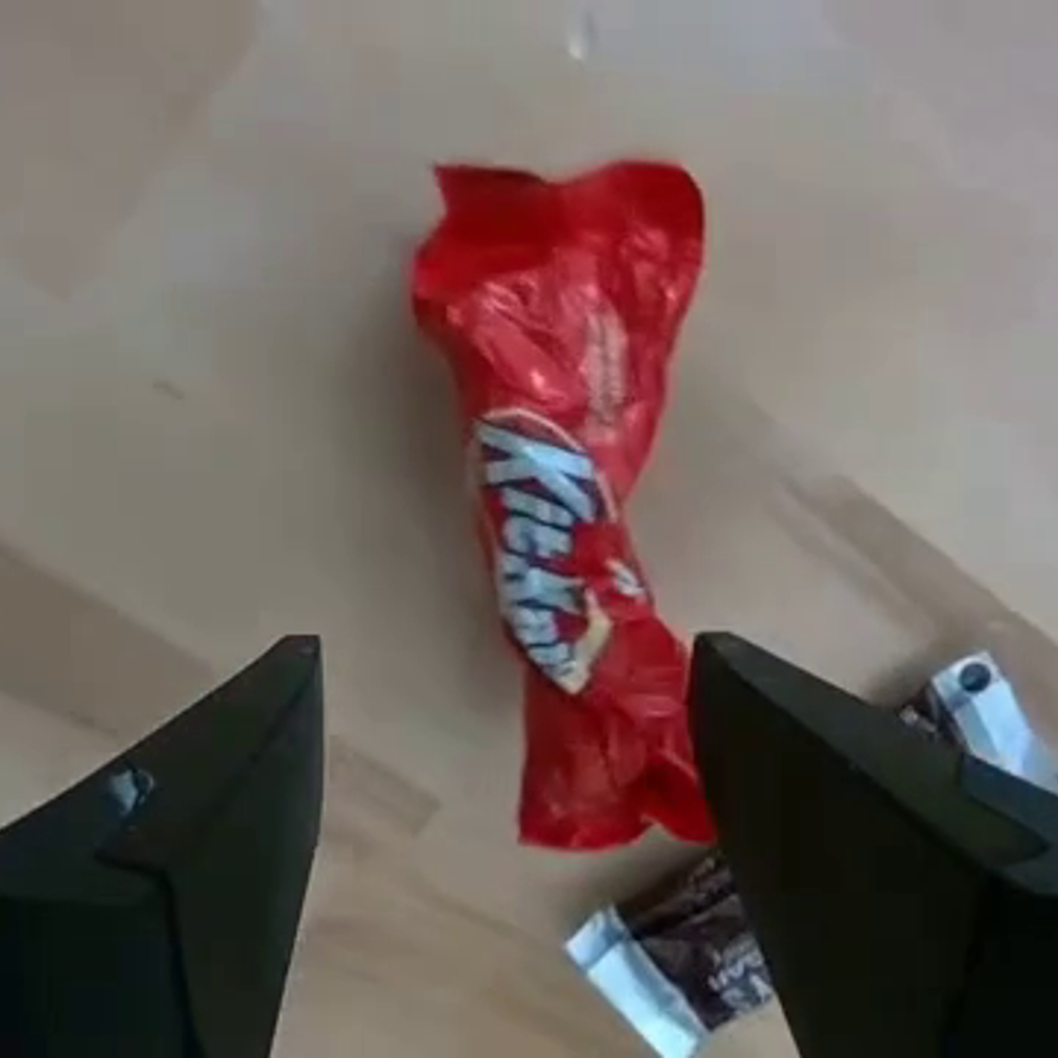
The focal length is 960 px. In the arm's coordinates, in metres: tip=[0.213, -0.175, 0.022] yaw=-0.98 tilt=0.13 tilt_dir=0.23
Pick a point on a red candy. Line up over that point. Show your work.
Red candy: pixel (565, 530)
Where the gripper would land: (529, 674)
Gap right in the picture ≈ 0.004 m
Gap up in the picture ≈ 0.018 m
Picture right, in the arm's axes = (cos(yaw), sin(yaw)) = (cos(-0.98), sin(-0.98)) = (0.557, -0.830)
Picture up, in the arm's axes = (-sin(yaw), cos(yaw)) = (0.830, 0.557)
Move = gap right * picture right + gap up * picture up = 0.004 * (0.557, -0.830) + 0.018 * (0.830, 0.557) = (0.017, 0.007) m
Target = tip + move = (0.213, -0.175) + (0.017, 0.007) = (0.230, -0.168) m
Distance to move = sqrt(0.017^2 + 0.007^2) = 0.018 m
Lined up before moving (within 0.02 m)? 0.018 < 0.02, so yes
